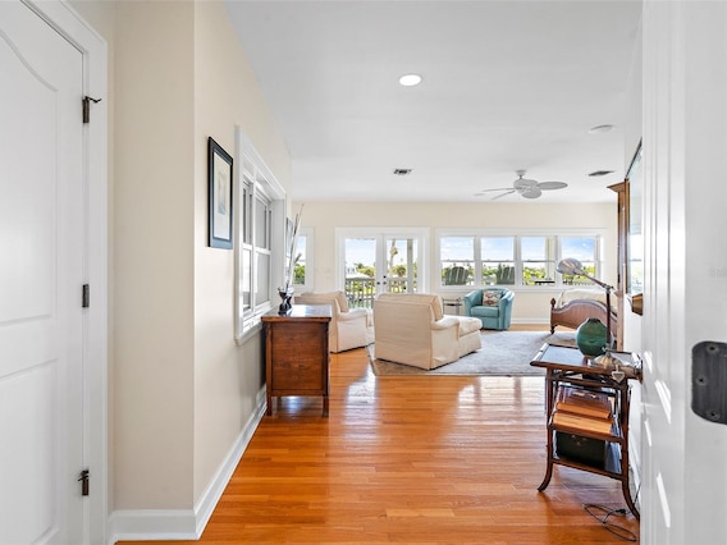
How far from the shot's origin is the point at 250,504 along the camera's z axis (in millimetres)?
1997

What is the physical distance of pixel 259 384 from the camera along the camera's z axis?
320 cm

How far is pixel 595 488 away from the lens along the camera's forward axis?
226 cm

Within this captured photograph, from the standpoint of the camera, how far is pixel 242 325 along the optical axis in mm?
2589

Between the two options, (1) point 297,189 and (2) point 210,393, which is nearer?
(2) point 210,393

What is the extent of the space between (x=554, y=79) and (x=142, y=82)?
285 centimetres

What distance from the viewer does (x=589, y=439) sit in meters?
2.12

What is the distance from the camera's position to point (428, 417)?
127 inches

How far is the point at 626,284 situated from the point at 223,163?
2651 mm

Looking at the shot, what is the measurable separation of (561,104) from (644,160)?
3016 millimetres

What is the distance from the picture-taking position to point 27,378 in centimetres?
128

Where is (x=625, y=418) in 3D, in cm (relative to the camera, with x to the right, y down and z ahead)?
(123, 69, 196)

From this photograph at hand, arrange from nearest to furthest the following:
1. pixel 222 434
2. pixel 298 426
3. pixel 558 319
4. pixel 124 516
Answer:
pixel 124 516, pixel 222 434, pixel 298 426, pixel 558 319

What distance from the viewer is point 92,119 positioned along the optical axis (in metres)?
1.56

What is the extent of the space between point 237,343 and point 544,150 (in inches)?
170

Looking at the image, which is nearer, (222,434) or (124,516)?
(124,516)

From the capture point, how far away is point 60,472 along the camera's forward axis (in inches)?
56.9

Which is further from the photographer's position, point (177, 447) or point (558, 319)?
point (558, 319)

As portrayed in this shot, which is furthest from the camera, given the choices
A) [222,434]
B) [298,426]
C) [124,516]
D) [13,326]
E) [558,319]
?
[558,319]

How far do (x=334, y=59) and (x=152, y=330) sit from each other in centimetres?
212

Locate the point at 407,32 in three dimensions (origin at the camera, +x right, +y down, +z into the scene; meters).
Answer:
(0.26, -1.46, 2.45)

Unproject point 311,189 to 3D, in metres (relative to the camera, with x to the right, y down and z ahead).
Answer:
(-0.95, -1.50, 7.28)

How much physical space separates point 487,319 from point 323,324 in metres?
5.39
